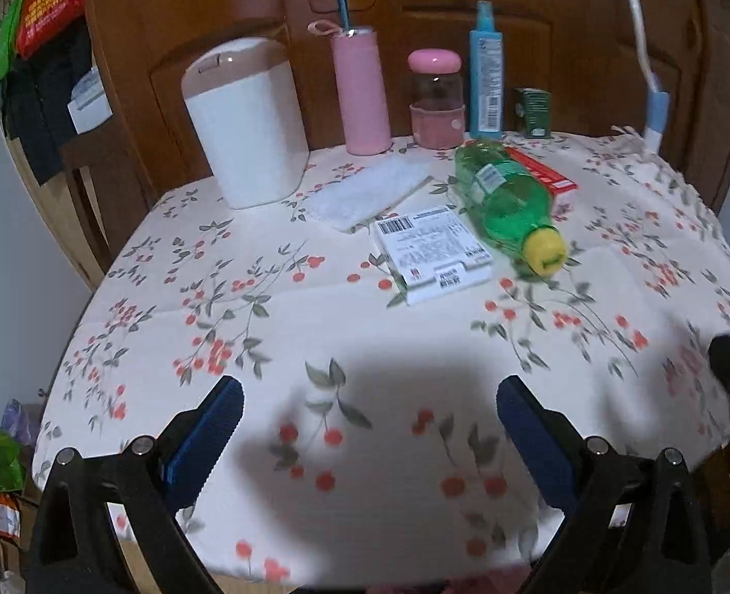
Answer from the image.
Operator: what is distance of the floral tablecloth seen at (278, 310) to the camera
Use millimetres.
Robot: Depth: 227 millimetres.
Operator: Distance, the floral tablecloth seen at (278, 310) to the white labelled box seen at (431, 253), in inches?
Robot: That's roughly 4.6 inches.
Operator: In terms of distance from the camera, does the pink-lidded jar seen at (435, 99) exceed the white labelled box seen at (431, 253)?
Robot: yes
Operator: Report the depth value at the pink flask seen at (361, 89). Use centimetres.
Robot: 32.7 centimetres from the camera.
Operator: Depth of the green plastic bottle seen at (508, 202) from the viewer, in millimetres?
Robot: The green plastic bottle seen at (508, 202) sits about 205 millimetres away.
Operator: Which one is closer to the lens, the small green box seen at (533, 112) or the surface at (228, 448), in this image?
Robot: The surface at (228, 448) is the nearer one.
